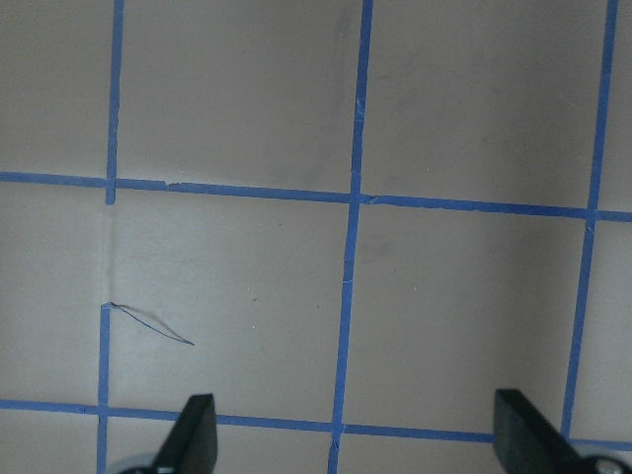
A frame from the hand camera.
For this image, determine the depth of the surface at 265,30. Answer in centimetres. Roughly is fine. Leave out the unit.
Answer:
45
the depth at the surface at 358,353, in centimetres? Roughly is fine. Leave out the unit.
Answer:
47
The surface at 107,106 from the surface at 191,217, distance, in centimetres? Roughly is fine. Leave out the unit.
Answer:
14
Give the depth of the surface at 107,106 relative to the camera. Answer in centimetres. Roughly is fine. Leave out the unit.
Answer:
45
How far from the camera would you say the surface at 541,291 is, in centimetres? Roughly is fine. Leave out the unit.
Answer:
47
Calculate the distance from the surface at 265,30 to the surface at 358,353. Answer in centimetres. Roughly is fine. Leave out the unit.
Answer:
34
